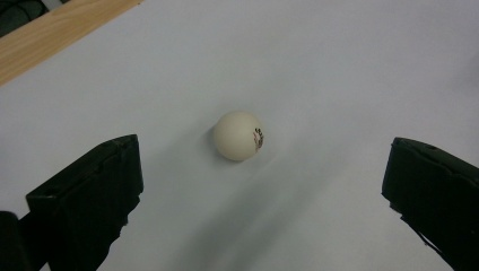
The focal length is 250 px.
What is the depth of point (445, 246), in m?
0.06
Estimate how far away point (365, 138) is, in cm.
21.7
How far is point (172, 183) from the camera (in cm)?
20.4
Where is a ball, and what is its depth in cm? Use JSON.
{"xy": [240, 136], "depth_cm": 18.0}
